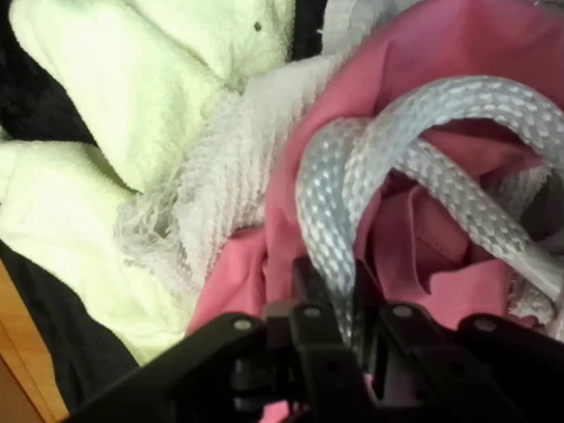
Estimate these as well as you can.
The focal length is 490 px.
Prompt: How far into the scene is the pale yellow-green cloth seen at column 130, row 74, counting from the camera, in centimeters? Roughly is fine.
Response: Approximately 22 centimeters.

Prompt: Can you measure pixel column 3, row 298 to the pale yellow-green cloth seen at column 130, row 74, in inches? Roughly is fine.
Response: Roughly 11 inches.

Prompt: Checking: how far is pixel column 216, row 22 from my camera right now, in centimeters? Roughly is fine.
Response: I'd estimate 22 centimeters.

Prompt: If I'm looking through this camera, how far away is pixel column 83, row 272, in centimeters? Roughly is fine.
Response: About 32 centimeters.

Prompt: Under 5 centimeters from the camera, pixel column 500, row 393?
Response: No

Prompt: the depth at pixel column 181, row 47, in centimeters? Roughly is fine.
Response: The camera is 22 centimeters from pixel column 181, row 47.

